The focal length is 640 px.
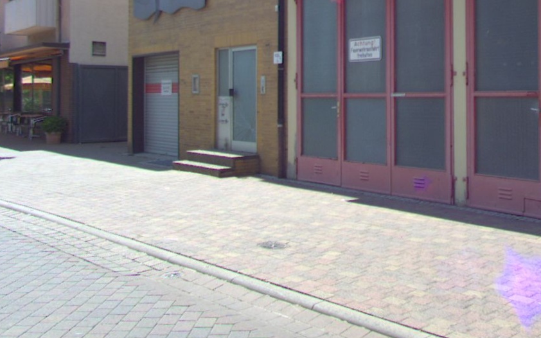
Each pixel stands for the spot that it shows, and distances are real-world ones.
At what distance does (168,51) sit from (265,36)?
4.05 m

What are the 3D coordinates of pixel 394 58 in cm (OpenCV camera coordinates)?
(180, -154, 907)

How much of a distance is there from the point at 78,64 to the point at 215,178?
1154 cm

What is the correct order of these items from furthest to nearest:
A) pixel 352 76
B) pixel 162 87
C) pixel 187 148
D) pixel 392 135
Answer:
1. pixel 162 87
2. pixel 187 148
3. pixel 352 76
4. pixel 392 135

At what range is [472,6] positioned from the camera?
780 centimetres

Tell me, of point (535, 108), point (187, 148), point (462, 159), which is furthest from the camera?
point (187, 148)

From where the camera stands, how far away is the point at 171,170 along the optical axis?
1368cm

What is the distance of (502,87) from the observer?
7.54 meters

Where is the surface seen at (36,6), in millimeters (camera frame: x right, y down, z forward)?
(-7461, -5126, 21595)

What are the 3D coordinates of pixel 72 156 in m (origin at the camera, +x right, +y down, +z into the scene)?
(-5.10, -0.38, 17.99)

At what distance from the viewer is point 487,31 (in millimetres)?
7699

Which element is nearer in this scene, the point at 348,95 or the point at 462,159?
the point at 462,159

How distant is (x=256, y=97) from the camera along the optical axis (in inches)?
486

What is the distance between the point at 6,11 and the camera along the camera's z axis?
27.4 m

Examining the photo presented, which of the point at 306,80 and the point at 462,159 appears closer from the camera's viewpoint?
the point at 462,159

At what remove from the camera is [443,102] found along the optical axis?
331 inches

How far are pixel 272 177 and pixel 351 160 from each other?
2158 millimetres

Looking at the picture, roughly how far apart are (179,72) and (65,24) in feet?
27.4

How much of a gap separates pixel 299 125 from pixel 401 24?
9.39 feet

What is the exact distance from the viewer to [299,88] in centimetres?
1107

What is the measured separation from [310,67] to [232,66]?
254 centimetres

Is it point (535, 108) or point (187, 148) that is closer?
point (535, 108)

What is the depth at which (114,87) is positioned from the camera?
22.0 metres
